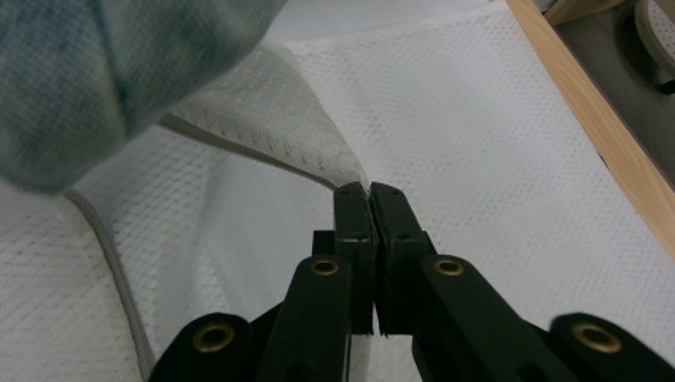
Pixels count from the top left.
(1) How far is pixel column 554, row 307 from me, looking through this camera? I need it in inches.
Solution: approximately 10.1 inches
(2) From pixel column 136, row 222, how far is pixel column 53, row 358? I need it in inches.
Solution: approximately 3.1 inches
(3) Guess how far pixel column 667, row 150 is from the lens. I need it in inches.
Solution: approximately 50.9 inches
(4) Let me know the depth of pixel column 394, row 304. I need it in inches.
Solution: approximately 3.1 inches
(5) What's the depth to pixel column 526, row 269? I need it in inches.
Solution: approximately 10.3 inches
(6) Pixel column 204, row 121 vs pixel column 53, row 358: is the first one farther from the camera? (yes/no)
Solution: no
(7) Let me know the depth of pixel column 136, row 222. I need it in inches.
Solution: approximately 8.2 inches
(8) Find the real distance, not the image one, between pixel column 394, row 304 and pixel column 667, row 150. I need it in inches.
Solution: approximately 68.4 inches
